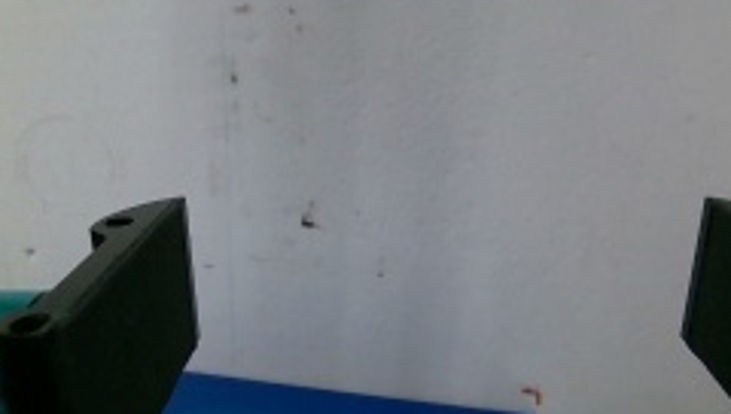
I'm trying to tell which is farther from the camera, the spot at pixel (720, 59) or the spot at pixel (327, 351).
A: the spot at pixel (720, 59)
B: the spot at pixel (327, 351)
B

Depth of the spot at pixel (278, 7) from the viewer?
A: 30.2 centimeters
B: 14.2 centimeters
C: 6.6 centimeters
A

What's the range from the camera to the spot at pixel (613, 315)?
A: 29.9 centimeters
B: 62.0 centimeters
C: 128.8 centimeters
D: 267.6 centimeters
A

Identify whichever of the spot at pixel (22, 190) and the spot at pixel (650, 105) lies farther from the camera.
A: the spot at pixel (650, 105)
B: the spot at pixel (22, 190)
B

